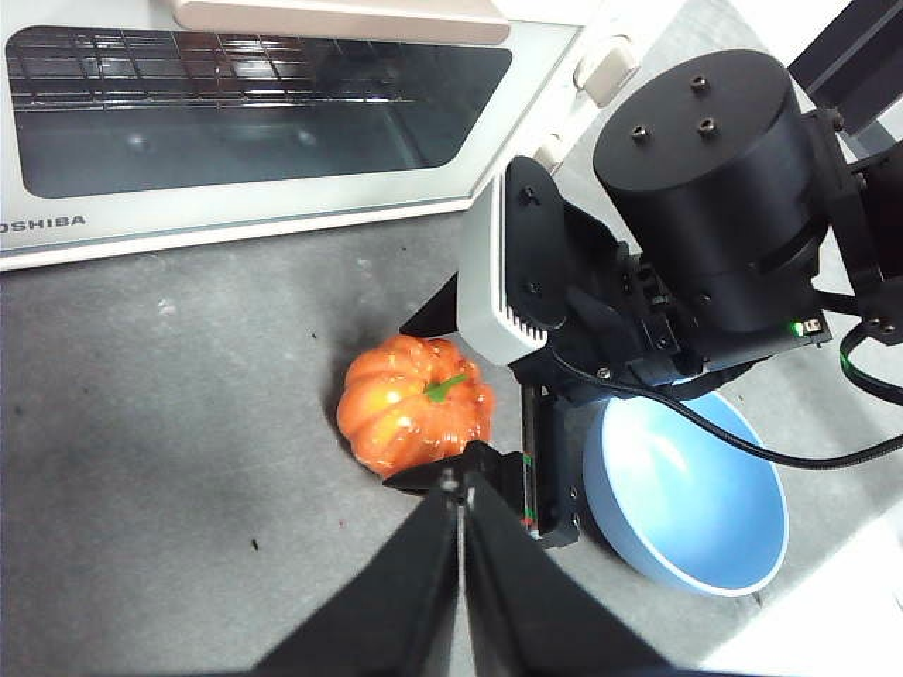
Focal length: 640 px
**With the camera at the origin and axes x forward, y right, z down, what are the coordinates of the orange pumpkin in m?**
(0.327, -0.024, 0.032)

